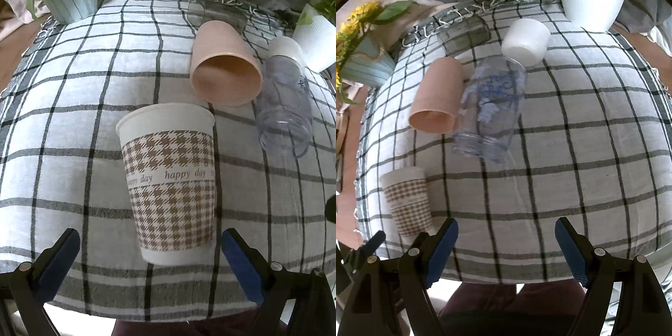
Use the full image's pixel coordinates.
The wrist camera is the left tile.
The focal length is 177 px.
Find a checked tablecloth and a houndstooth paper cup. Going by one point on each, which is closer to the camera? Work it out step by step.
Checked tablecloth: pixel (66, 129), depth ≈ 16.7 cm
Houndstooth paper cup: pixel (171, 183), depth ≈ 9.5 cm
Comparison: 9.5 < 16.7
Answer: houndstooth paper cup
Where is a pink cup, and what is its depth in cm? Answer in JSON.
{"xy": [224, 68], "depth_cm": 16.1}
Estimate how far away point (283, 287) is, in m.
0.047
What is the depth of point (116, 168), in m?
0.158
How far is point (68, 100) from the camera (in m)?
0.176
